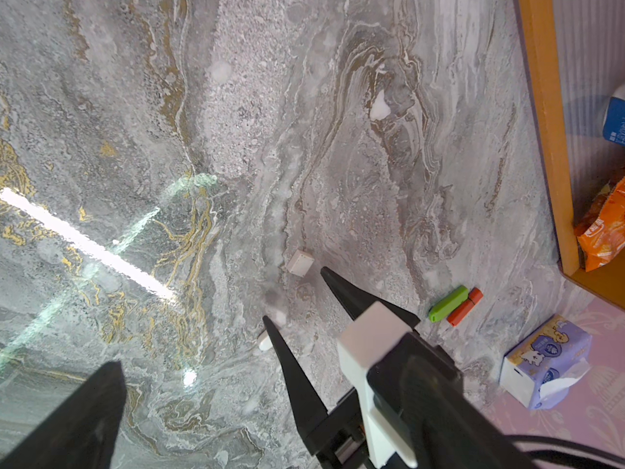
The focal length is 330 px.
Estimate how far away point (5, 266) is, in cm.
18.0
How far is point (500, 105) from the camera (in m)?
0.300
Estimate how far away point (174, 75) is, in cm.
17.7
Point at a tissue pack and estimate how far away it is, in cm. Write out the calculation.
Position in the image: (543, 366)
Opposite edges: (515, 398), (578, 327)
Size in the image = sqrt((578 - 515)**2 + (398 - 327)**2) = 95 px
Real size ~ 15.8 cm
Distance = focal length * real size / size in the image = 330 * 15.8 / 95 = 54.9 cm
